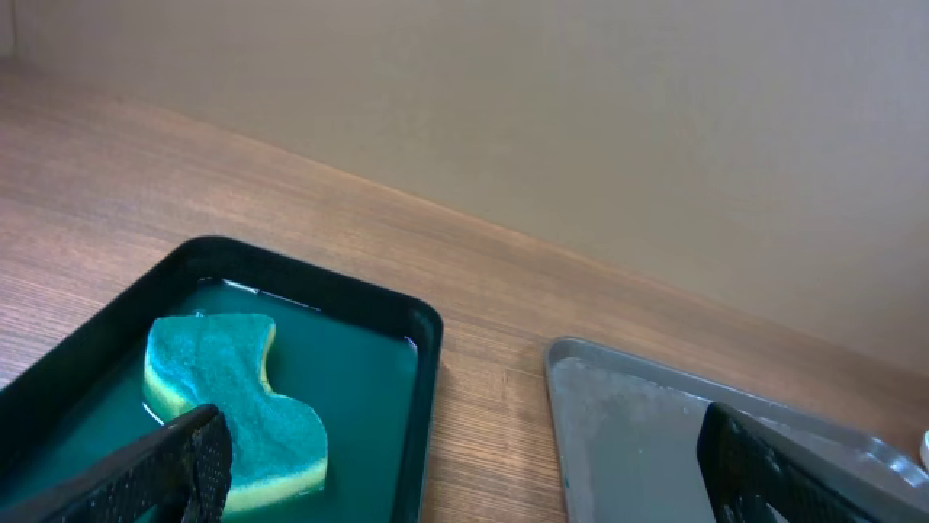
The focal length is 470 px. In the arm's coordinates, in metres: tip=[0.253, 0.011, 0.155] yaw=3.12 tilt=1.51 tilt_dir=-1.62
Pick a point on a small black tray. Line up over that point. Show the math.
Small black tray: at (44, 394)
Going straight down, the gripper lands: below the image
Error right in the image ≈ -0.153 m
Error up in the image ≈ 0.091 m
Image right, in the arm's axes = (cos(yaw), sin(yaw)) = (cos(3.12), sin(3.12)) = (-1.000, 0.022)
Image up, in the arm's axes = (-sin(yaw), cos(yaw)) = (-0.022, -1.000)
Move = error right × image right + error up × image up = -0.153 × (-1.000, 0.022) + 0.091 × (-0.022, -1.000) = (0.151, -0.094) m
Target = tip + move = (0.253, 0.011) + (0.151, -0.094) = (0.404, -0.083) m
Distance to move = √(0.151² + (-0.094)²) = 0.178 m
Lined up before moving (within 0.02 m)? 0.178 ≥ 0.02, so no
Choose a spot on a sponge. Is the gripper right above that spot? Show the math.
Sponge: at (208, 349)
Going straight down, the gripper lands: below the image
Error right in the image ≈ -0.100 m
Error up in the image ≈ 0.132 m
Image right, in the arm's axes = (cos(yaw), sin(yaw)) = (cos(3.12), sin(3.12)) = (-1.000, 0.022)
Image up, in the arm's axes = (-sin(yaw), cos(yaw)) = (-0.022, -1.000)
Move = error right × image right + error up × image up = -0.100 × (-1.000, 0.022) + 0.132 × (-0.022, -1.000) = (0.097, -0.134) m
Target = tip + move = (0.253, 0.011) + (0.097, -0.134) = (0.350, -0.123) m
Distance to move = √(0.097² + (-0.134)²) = 0.165 m
Lined up (within 0.02 m)? 0.165 ≥ 0.02, so no
